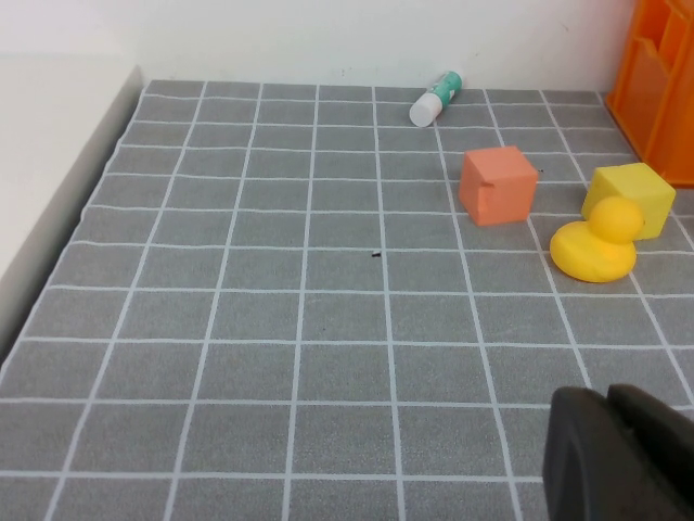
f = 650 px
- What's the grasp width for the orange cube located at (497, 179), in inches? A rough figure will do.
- approximately 2 inches
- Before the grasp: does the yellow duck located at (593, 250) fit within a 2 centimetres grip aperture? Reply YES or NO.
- NO
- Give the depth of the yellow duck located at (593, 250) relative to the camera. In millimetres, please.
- approximately 382 millimetres
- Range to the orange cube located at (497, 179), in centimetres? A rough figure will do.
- approximately 41 centimetres
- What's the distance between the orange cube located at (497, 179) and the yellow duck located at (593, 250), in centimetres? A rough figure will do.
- approximately 7 centimetres
